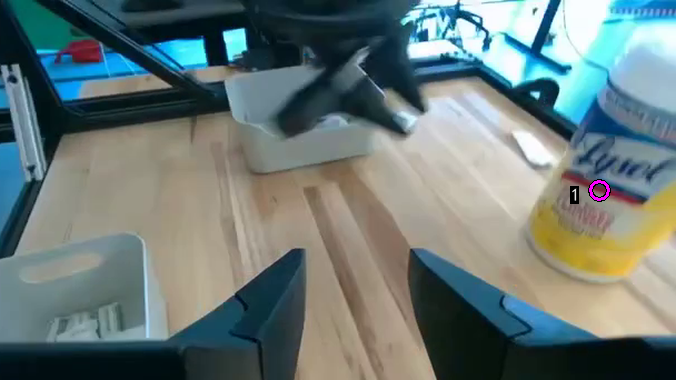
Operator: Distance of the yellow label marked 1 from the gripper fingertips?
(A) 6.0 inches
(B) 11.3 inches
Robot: B
